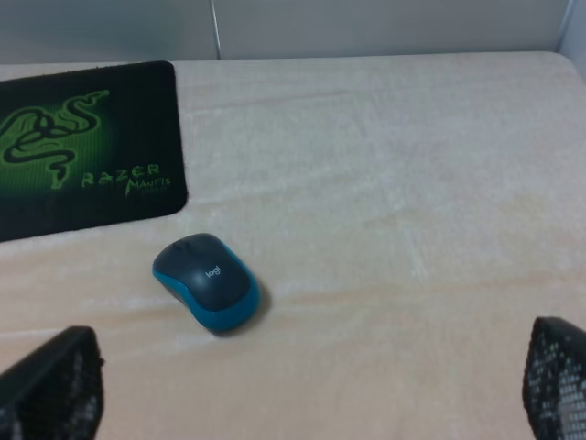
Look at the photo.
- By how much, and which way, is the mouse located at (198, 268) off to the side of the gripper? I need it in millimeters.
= left 71
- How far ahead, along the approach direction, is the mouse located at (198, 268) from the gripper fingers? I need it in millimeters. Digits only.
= 261
